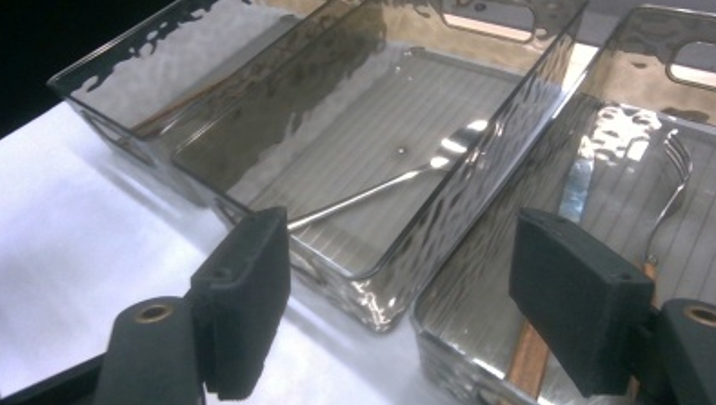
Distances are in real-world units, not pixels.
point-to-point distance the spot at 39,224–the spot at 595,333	40.7 cm
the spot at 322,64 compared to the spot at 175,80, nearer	The spot at 322,64
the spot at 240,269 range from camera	7.0 cm
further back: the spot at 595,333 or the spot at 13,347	The spot at 13,347
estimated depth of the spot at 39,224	33.3 cm
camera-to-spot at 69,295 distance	28.3 cm
